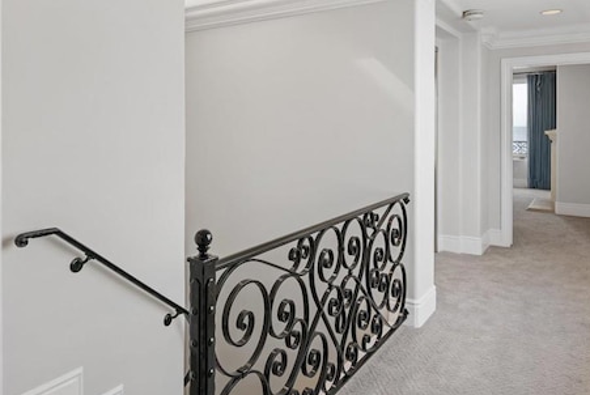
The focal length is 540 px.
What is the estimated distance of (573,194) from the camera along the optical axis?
8.54 metres

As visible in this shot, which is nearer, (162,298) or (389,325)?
(162,298)

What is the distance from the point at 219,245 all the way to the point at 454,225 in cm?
271

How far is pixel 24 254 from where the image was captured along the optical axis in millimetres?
2213

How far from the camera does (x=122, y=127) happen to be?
106 inches

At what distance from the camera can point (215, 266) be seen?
1.86 meters

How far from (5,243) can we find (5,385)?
584mm

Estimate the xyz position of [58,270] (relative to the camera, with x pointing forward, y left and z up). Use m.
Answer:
(2.36, 1.07, -0.33)

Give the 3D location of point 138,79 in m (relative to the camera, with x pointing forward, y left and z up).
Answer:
(2.77, 0.83, 0.63)

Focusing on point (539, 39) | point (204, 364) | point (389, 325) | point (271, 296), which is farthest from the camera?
point (539, 39)

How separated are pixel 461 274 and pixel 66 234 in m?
3.85

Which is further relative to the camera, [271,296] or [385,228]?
[385,228]

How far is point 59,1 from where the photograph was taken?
2.32 m

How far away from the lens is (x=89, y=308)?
2.50 metres

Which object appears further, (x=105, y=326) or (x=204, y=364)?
(x=105, y=326)

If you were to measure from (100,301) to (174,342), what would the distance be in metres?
0.62

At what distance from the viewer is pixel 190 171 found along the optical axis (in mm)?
4878

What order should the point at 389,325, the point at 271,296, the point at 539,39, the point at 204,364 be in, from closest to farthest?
the point at 204,364 → the point at 271,296 → the point at 389,325 → the point at 539,39

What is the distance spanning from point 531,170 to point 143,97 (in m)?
9.87

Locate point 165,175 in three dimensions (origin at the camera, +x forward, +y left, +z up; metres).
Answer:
(2.98, 0.73, 0.12)

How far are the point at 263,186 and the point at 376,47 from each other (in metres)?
1.43

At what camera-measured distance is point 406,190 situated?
3.82 m

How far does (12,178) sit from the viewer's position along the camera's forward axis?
2.16 m
